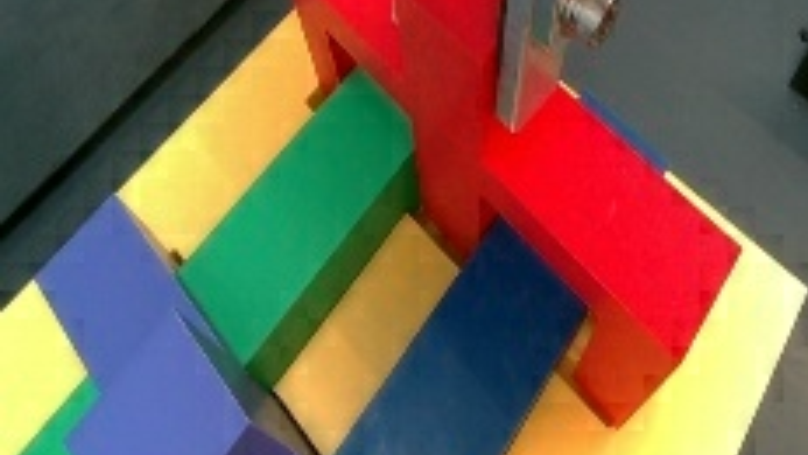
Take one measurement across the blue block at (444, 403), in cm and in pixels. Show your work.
Actual span ≈ 3.8 cm
Opposite edges: (393, 372), (509, 442)
Apparent span = sqrt((509 - 393)^2 + (442 - 372)^2) = 135 px
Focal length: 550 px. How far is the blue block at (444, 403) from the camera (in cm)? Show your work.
Distance = focal length * actual span / apparent span = 550 * 3.8 / 135 = 15.5 cm
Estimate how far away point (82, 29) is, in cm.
29.2
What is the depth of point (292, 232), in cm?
18.9
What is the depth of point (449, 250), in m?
0.227
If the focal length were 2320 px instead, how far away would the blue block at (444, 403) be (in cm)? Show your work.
Distance = focal length * actual span / apparent span = 2320 * 3.8 / 135 = 65.3 cm
